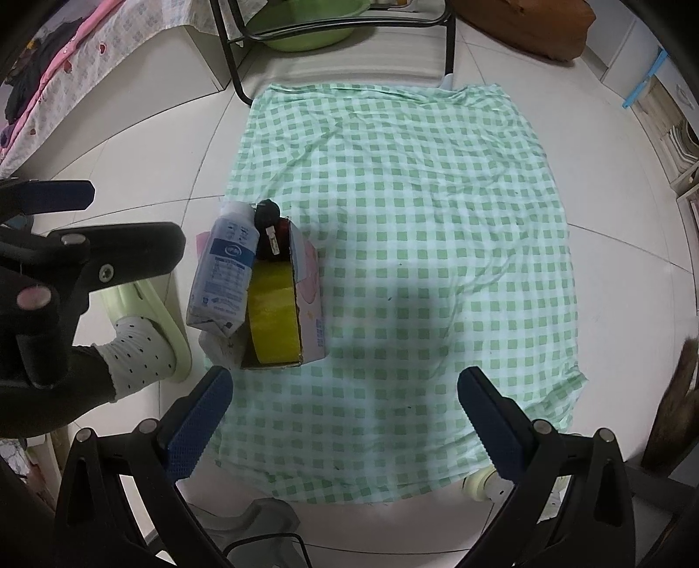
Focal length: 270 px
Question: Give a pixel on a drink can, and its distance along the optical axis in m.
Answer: Drink can not found.

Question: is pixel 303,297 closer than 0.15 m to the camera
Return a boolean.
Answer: False

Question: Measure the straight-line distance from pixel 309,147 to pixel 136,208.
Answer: 0.431 m.

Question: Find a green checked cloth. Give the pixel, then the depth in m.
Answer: 437,219, 0.380 m

